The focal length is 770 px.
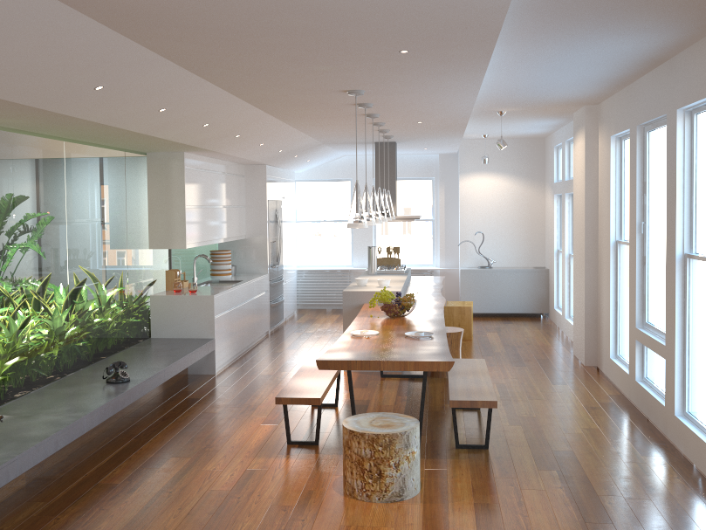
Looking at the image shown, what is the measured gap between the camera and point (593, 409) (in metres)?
6.41

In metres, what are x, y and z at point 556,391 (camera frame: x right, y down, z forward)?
(1.84, 1.14, 7.04)

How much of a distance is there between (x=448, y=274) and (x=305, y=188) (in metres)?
2.77

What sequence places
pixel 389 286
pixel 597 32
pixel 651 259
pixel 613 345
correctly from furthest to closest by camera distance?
pixel 389 286, pixel 613 345, pixel 651 259, pixel 597 32

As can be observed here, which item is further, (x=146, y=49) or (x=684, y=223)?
(x=684, y=223)

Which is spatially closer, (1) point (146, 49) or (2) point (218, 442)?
(1) point (146, 49)

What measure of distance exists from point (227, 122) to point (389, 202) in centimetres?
302

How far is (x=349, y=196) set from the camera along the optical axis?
42.3 feet

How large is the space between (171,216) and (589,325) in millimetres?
4462

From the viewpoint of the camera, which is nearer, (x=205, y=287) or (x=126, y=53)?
(x=126, y=53)

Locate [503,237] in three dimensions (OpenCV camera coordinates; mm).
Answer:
(2324, -434, 11988)

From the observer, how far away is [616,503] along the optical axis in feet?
14.5

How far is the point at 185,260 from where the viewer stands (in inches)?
357

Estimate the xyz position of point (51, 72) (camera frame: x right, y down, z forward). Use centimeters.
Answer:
(-151, -96, 384)

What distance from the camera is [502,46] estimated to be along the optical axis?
16.2 ft

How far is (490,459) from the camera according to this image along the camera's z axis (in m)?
5.19

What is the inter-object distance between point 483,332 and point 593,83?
4.57m

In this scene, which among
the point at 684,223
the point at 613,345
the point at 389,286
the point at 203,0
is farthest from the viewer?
the point at 389,286

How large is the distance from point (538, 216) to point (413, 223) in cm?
206

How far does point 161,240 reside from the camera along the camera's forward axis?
7876 millimetres

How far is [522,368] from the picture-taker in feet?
26.5

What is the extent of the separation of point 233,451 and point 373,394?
191cm

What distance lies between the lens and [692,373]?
209 inches
